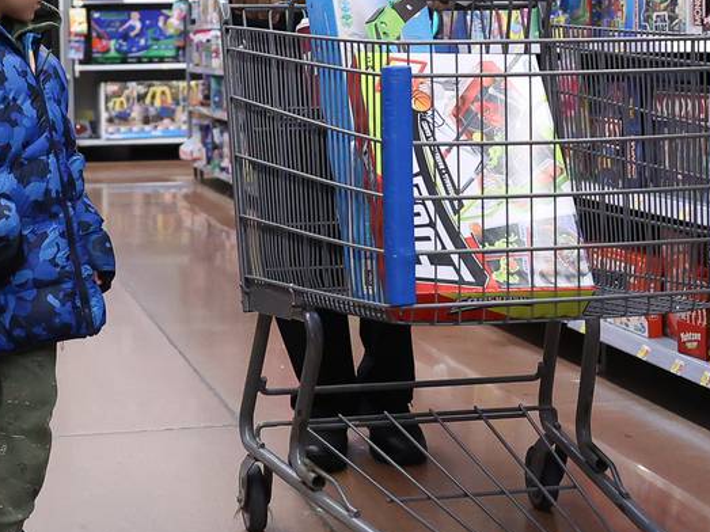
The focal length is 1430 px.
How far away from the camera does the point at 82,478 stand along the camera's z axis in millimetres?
3119

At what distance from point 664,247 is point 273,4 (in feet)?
2.46

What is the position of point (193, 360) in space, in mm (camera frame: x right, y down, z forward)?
(-489, 283, 4305)

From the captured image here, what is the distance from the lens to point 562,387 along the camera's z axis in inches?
155

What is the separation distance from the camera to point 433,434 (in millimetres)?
3425

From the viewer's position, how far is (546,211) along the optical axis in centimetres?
223

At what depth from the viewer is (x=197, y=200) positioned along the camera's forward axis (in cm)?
885

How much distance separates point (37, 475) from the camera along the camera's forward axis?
236 centimetres

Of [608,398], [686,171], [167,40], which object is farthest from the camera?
[167,40]

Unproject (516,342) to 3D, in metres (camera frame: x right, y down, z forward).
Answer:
(0.50, 0.24, 4.56)

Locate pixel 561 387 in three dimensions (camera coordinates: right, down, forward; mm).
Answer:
(550, 322, 3927)

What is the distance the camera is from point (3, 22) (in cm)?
239

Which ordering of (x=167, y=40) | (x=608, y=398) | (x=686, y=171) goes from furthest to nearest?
(x=167, y=40), (x=608, y=398), (x=686, y=171)

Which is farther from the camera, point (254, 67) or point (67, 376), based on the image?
point (67, 376)

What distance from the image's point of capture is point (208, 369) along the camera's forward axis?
4173 millimetres

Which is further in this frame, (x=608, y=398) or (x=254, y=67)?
(x=608, y=398)

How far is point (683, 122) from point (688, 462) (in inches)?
48.9

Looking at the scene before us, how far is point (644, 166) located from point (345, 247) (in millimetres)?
489

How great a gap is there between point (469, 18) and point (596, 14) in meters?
1.56

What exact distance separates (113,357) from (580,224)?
2344 millimetres

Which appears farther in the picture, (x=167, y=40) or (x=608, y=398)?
(x=167, y=40)

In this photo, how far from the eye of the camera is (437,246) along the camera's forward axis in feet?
6.86

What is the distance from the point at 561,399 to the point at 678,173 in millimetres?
1600
